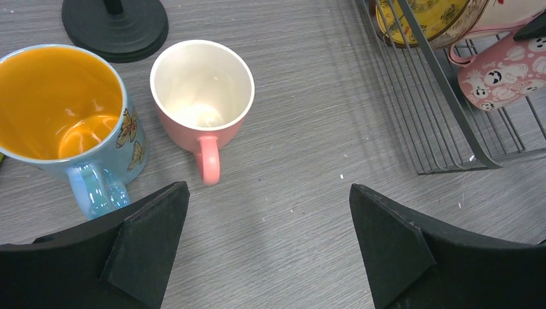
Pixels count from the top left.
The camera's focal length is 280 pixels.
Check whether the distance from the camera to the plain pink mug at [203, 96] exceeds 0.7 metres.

No.

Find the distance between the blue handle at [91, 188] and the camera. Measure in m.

0.182 metres.

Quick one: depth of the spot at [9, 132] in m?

0.183 metres.

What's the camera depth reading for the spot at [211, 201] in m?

0.298 metres.

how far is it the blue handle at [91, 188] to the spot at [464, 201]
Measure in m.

0.449 metres.

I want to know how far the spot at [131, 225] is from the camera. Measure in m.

0.090 metres.

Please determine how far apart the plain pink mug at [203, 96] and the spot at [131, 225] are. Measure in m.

0.232 metres.

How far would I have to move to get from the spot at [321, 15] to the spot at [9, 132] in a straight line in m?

0.397 metres.

